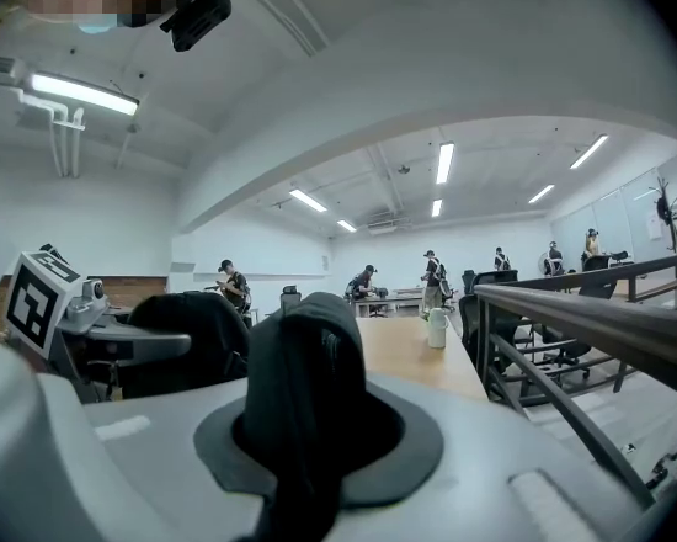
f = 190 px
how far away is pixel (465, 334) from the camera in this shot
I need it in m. 1.27 metres
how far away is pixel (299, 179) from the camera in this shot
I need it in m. 3.87 metres
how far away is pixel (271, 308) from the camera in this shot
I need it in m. 4.54 metres
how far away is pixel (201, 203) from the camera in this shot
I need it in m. 2.13 metres
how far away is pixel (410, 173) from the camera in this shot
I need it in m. 4.43 metres
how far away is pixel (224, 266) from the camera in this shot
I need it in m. 2.76 metres
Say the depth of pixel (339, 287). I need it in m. 7.25 metres
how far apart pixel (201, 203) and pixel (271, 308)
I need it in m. 3.09 metres
